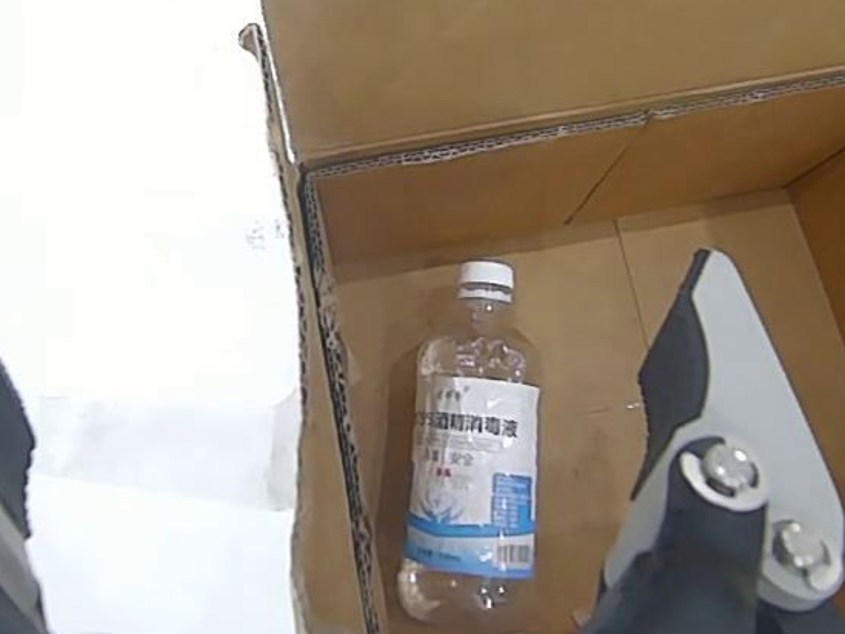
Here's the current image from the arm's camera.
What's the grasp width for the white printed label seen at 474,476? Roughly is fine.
Best guess: 2 in.

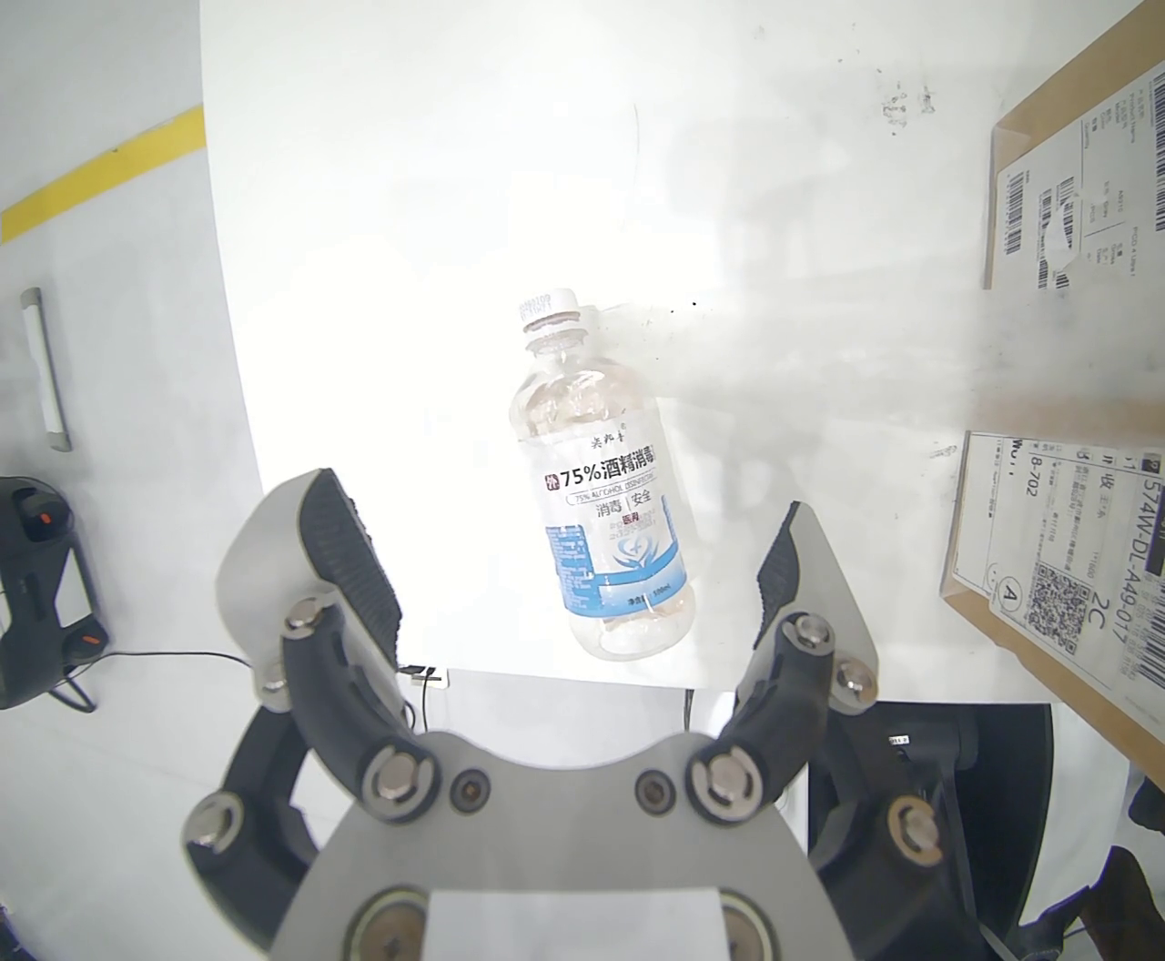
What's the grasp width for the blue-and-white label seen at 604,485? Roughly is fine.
Best guess: 2 in.

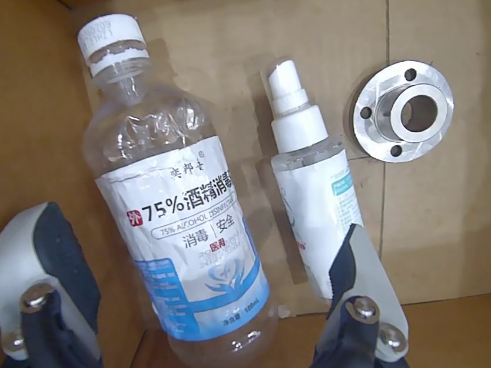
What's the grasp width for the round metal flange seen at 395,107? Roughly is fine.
Best guess: 2 in.

